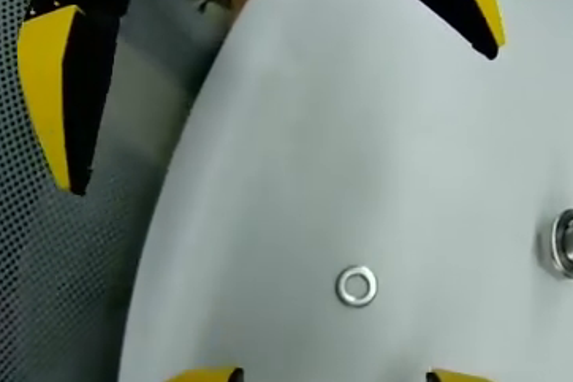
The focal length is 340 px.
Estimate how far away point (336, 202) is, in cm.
16.6
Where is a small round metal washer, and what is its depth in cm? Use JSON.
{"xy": [352, 275], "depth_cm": 15.8}
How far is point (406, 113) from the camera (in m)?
0.175
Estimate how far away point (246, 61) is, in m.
0.189
